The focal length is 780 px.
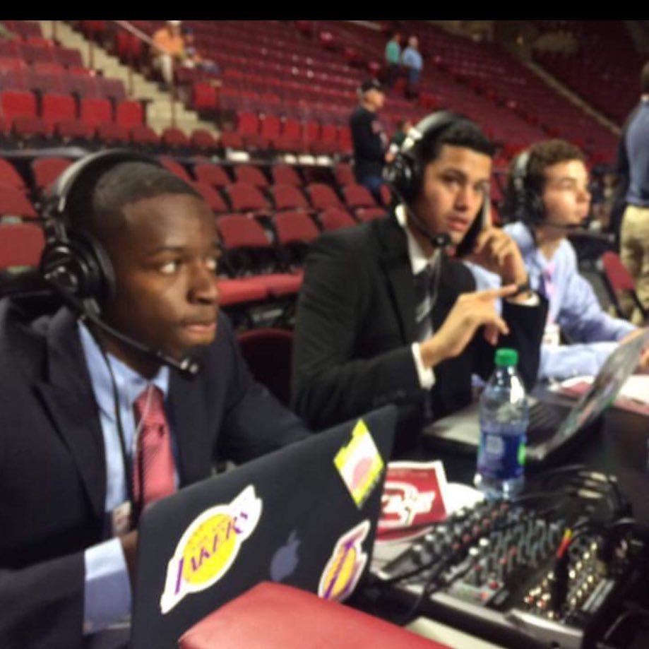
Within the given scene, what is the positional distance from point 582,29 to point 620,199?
49.0 ft

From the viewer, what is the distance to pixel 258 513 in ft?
2.29

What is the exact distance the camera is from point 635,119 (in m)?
3.62

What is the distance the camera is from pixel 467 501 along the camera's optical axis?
111 centimetres

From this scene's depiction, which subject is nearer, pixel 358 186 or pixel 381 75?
pixel 358 186

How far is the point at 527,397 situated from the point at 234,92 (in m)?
7.50

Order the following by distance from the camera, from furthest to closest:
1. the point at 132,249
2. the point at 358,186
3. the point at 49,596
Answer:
the point at 358,186 → the point at 132,249 → the point at 49,596

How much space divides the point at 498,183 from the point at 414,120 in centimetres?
211

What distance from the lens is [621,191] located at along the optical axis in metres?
4.21

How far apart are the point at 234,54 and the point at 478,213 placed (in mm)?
8799

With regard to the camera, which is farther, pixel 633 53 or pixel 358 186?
pixel 633 53

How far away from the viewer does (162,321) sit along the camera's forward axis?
3.42ft

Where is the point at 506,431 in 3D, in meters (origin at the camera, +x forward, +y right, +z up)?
(1.22, 0.28, -0.17)

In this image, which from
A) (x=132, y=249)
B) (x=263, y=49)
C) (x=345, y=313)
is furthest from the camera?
(x=263, y=49)

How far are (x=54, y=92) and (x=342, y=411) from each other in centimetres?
574

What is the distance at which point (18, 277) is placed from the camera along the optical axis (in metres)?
2.05

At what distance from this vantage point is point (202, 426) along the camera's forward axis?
3.86 ft

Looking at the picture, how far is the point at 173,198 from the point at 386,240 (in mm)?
712

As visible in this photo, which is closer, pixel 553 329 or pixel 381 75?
pixel 553 329

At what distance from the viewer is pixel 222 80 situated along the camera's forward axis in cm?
872

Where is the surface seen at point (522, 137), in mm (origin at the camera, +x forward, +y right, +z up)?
(11156, 2817, 2666)

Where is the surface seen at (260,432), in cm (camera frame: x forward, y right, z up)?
(133, -11, -18)

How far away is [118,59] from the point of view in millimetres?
8602
